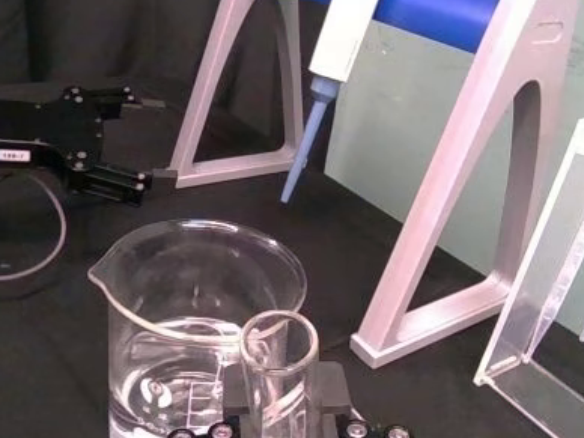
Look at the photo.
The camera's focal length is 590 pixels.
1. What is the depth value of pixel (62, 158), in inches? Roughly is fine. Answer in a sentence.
The camera sees pixel (62, 158) at a depth of 15 inches.
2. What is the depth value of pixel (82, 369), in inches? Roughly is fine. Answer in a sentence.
The camera sees pixel (82, 369) at a depth of 14 inches.
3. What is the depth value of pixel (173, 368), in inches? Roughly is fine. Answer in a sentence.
The camera sees pixel (173, 368) at a depth of 9 inches.
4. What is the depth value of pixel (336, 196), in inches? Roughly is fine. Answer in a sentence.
The camera sees pixel (336, 196) at a depth of 25 inches.
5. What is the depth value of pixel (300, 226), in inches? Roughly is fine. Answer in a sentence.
The camera sees pixel (300, 226) at a depth of 22 inches.
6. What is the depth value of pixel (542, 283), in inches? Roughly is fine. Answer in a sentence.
The camera sees pixel (542, 283) at a depth of 15 inches.
